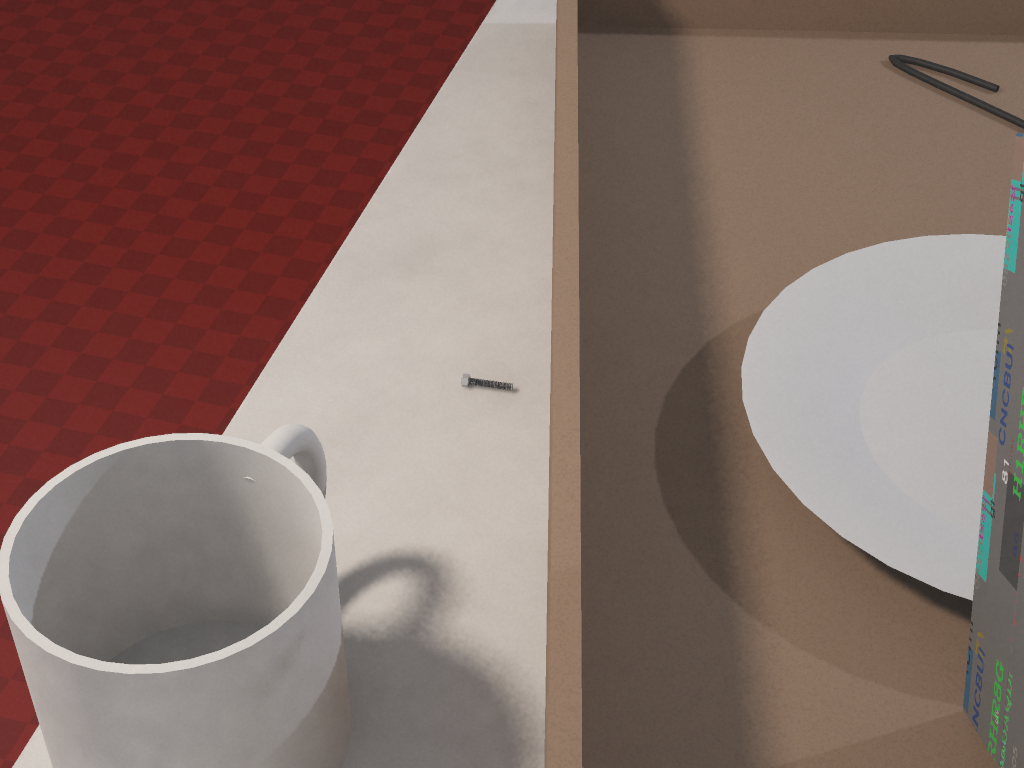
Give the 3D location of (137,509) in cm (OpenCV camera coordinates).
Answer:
(-11.4, 3.8, 47.3)

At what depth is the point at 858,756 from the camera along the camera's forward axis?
0.475 metres

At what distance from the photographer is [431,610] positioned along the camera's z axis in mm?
522

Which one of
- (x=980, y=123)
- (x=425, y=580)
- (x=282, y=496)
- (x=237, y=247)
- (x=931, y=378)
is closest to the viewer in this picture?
(x=282, y=496)

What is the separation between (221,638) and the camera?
0.507 m

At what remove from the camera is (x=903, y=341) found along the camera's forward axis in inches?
24.51

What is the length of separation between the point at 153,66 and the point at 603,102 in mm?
1572

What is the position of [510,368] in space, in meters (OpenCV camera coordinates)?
(-0.001, -0.006, 0.620)

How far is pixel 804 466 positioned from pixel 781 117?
10.59 inches

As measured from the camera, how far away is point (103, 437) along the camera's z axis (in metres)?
1.613

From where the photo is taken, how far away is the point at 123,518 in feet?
1.549

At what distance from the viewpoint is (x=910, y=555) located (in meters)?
0.517

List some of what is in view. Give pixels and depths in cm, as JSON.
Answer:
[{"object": "mug", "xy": [180, 591], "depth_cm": 50.1}]

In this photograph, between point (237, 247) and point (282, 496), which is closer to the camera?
point (282, 496)

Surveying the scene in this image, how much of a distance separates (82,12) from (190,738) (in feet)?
6.911

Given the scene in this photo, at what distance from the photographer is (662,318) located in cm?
64.1

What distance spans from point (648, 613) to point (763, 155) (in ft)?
0.973

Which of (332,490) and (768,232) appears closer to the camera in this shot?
(332,490)
